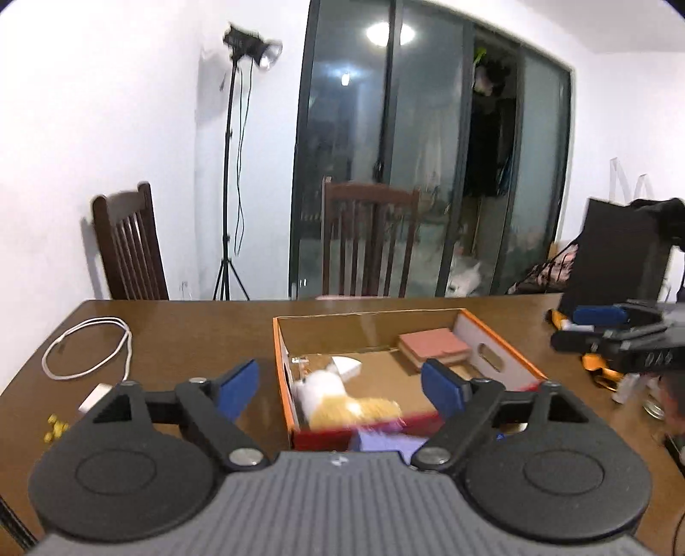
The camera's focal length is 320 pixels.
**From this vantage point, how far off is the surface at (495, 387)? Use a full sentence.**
Relative to the camera, the surface at (495, 387) sits at a depth of 9.2 cm.

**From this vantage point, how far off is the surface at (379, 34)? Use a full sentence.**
Relative to the camera, the surface at (379, 34) sits at a depth of 163.5 cm.

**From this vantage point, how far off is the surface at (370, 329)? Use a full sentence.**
Relative to the camera, the surface at (370, 329) sits at a depth of 50.9 cm.

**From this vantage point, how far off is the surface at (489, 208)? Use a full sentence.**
Relative to the camera, the surface at (489, 208) sits at a depth of 250.6 cm.

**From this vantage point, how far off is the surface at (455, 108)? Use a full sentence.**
Relative to the camera, the surface at (455, 108) sits at a depth of 192.4 cm.

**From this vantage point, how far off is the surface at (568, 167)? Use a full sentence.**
Relative to the camera, the surface at (568, 167) sits at a depth of 214.7 cm.

